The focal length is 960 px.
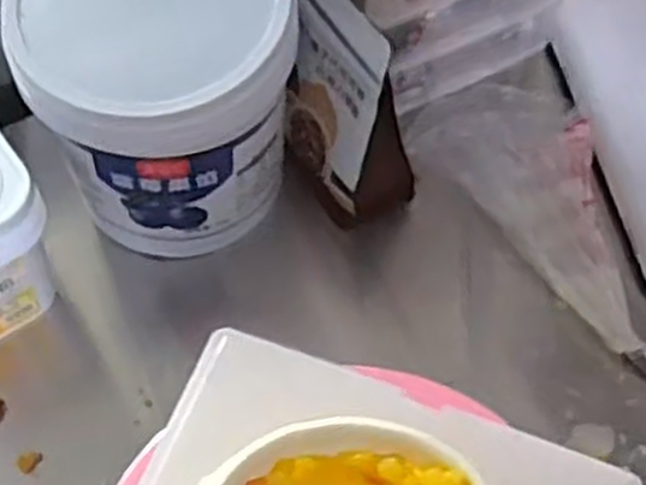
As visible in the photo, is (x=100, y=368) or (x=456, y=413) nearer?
(x=456, y=413)

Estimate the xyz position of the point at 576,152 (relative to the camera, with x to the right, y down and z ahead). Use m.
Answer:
(0.210, -0.073, 0.829)

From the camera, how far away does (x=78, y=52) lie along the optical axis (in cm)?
65.2

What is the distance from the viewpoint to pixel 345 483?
0.500 metres

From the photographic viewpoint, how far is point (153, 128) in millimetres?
654

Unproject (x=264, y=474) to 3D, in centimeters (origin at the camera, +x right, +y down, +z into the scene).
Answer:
(-3.1, 12.3, 49.9)

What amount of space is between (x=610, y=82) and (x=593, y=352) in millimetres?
221

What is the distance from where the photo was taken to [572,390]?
2.496 feet

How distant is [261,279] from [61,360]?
7.58 inches

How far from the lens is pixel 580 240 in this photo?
0.766 meters

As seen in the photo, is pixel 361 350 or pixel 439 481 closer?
pixel 439 481

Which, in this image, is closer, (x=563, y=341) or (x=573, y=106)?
(x=563, y=341)

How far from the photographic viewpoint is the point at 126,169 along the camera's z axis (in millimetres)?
677

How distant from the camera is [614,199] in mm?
808

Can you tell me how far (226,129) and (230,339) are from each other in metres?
0.157

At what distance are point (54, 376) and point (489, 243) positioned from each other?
384mm

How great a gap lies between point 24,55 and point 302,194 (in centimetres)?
27.2

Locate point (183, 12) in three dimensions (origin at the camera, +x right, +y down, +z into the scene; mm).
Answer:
(-96, -155, 669)

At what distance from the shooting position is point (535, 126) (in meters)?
0.849

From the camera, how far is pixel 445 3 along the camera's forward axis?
0.780 meters

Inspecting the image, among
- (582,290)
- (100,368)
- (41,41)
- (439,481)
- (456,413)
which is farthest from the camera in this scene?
(100,368)

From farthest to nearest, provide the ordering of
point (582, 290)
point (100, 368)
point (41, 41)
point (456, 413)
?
point (100, 368), point (582, 290), point (41, 41), point (456, 413)

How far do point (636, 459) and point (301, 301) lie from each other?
32.1cm
